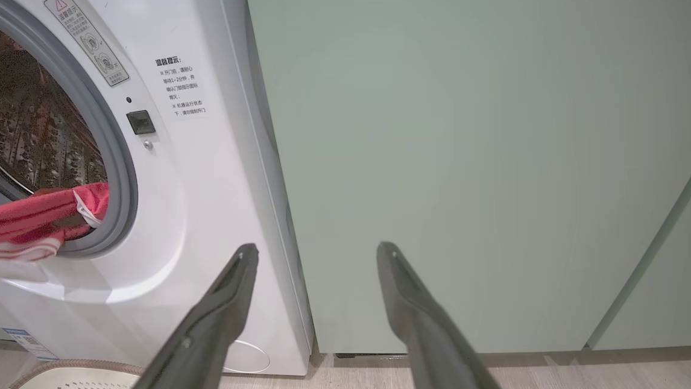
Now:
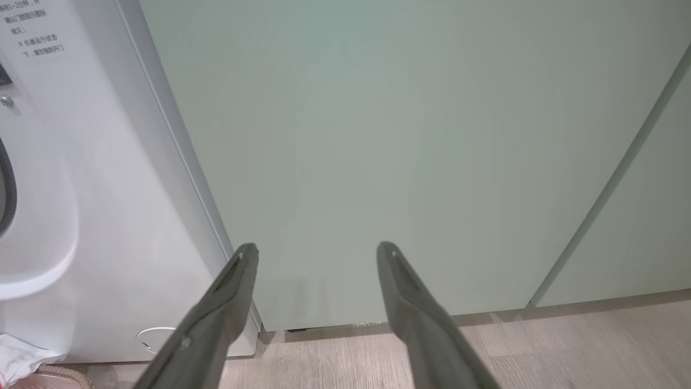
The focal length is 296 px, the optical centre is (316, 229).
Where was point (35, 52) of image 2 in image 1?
[183, 112]
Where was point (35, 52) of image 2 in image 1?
[184, 112]
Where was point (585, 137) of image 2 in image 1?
[633, 183]
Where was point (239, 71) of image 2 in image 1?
[329, 128]
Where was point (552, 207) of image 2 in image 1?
[604, 247]
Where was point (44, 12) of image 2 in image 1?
[196, 85]
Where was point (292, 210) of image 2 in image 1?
[357, 239]
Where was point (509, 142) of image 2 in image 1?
[558, 186]
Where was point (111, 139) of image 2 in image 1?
[225, 176]
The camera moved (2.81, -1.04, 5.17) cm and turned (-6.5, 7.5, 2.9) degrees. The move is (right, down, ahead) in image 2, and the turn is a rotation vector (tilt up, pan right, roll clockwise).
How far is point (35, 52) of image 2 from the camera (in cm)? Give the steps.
Match in image 1: (184, 112)
Lens distortion: too large to triangulate
Estimated depth ≈ 19.1 cm
